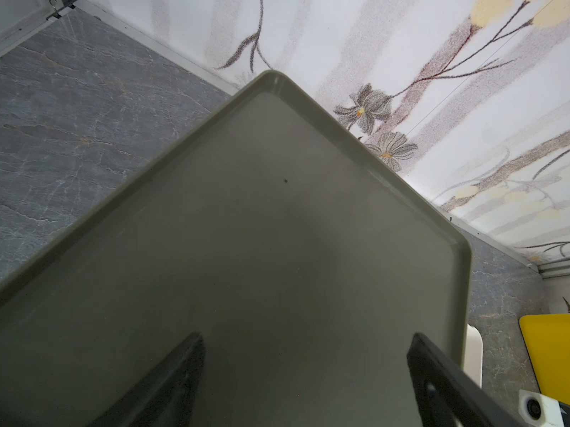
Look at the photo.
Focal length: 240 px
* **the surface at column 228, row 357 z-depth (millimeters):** 102
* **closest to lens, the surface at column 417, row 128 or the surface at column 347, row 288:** surface at column 347, row 288
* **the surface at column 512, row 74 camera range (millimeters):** 315
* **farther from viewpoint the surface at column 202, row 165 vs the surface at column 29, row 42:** surface at column 29, row 42
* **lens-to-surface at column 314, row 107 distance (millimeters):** 164
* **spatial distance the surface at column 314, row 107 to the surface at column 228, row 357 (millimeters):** 146
